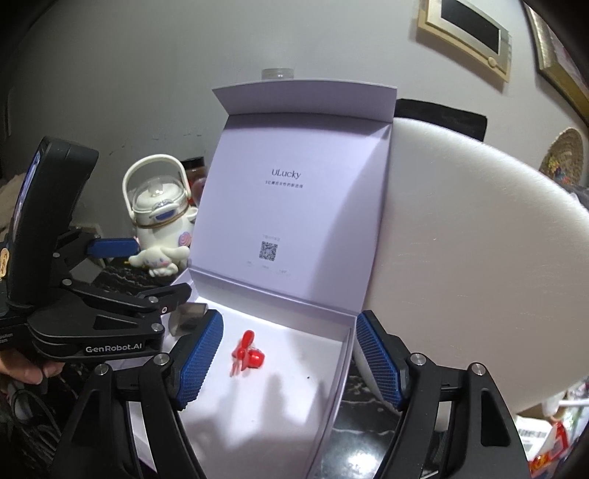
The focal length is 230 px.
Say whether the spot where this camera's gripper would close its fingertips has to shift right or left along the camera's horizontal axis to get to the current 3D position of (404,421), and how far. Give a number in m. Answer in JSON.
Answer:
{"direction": "right", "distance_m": 0.032}

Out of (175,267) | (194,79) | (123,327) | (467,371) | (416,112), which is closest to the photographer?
(467,371)

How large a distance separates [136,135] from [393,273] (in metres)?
0.659

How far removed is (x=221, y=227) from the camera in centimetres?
26.8

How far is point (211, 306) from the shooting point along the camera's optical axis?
297 millimetres

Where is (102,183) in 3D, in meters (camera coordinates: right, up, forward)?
(-0.642, 0.234, 0.554)

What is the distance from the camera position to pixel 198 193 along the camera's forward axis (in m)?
0.418

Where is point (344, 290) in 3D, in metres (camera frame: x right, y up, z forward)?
(0.056, -0.040, 0.227)

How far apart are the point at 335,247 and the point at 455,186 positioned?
14.2 centimetres

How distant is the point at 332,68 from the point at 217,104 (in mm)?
248

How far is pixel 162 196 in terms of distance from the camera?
245 mm

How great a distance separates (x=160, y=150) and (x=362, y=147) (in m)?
0.496

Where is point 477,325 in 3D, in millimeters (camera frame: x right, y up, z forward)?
(121, -48, 104)

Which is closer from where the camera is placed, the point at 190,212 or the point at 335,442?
the point at 335,442

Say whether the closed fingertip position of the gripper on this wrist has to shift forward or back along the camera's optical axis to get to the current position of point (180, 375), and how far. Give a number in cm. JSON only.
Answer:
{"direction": "back", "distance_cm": 6.3}

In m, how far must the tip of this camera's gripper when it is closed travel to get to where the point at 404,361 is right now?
0.071

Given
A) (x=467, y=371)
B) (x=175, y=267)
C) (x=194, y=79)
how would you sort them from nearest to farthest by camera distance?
(x=467, y=371)
(x=175, y=267)
(x=194, y=79)

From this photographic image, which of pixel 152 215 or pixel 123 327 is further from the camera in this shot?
pixel 152 215

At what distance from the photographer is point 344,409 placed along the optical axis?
0.192 meters

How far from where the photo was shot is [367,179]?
22.4 centimetres

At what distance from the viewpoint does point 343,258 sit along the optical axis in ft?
0.748

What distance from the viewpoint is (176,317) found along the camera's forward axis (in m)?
0.244

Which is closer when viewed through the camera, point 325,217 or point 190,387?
point 190,387

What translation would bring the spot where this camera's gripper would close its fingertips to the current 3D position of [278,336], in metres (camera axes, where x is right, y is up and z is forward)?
(-0.016, -0.067, 0.135)

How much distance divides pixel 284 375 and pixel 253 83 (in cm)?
33.5

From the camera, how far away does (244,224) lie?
25.9 cm

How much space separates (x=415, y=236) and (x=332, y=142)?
149 millimetres
